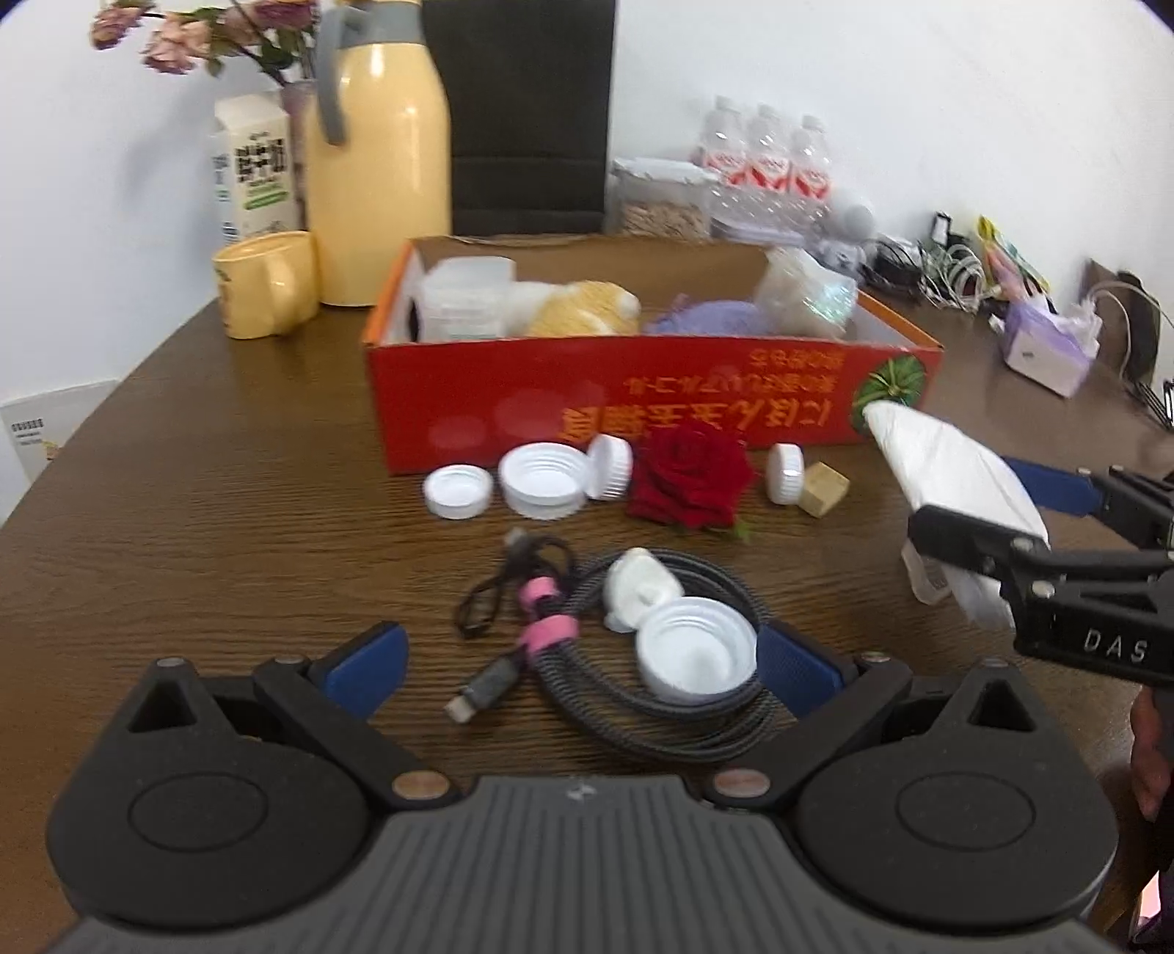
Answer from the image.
1. To bring the pale yellow jug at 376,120 to the middle of the view, should the viewport pan right or left?
left
2. With a depth crop keeping only points closer than some threshold, which of the small white cap at 458,492 or the pale yellow jug could be kept while the other is removed?
the small white cap
3. Scanning this photo from bottom to top, which of the small white cap at 458,492 or the pale yellow jug do you reach last?
the pale yellow jug
4. When the small tan block at 825,485 is dragged toward the photo's centre, which side of it leads, right or left?
left
5. Which of the two gets the larger horizontal pixel coordinate, the small white cap at 458,492 or the small tan block at 825,485?
the small tan block
6. When the pale yellow jug is dragged toward the photo's centre, which side of it leads, left or right?
right
